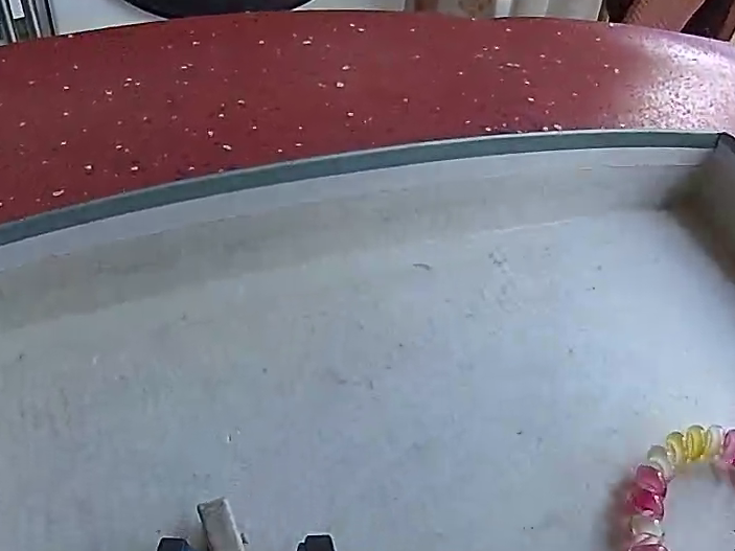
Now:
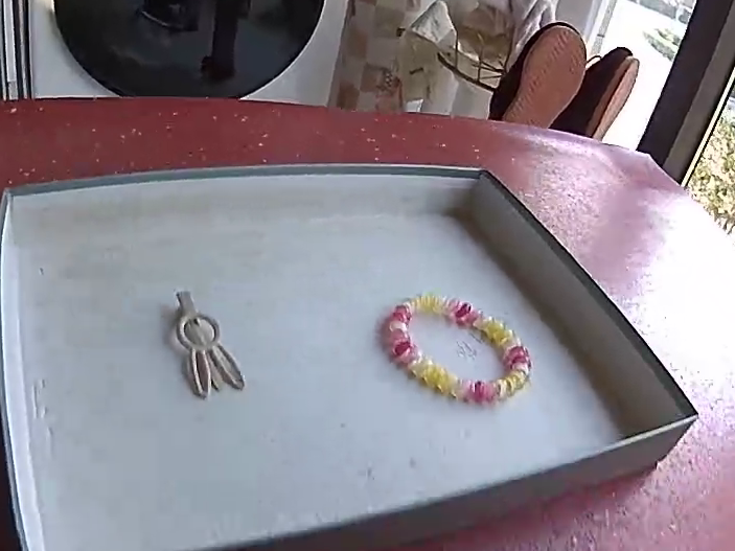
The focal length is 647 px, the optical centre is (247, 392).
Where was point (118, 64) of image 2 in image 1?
out of view
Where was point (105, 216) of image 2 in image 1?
[47, 286]
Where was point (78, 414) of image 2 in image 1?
out of view
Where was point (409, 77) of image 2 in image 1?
out of view
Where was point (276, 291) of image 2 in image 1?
[400, 441]
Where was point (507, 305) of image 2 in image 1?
out of view
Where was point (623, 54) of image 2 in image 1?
out of view
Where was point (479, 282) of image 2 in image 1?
out of view
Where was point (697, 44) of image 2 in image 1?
out of view
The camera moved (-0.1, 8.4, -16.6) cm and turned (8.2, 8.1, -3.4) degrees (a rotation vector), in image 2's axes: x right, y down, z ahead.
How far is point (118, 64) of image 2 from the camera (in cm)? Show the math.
Match in image 1: out of view, so can't triangulate
Estimated depth: about 107.9 cm
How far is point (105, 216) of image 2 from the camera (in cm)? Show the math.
Match in image 1: (47, 286)
Lens distortion: too large to triangulate
Estimated depth: about 32.7 cm
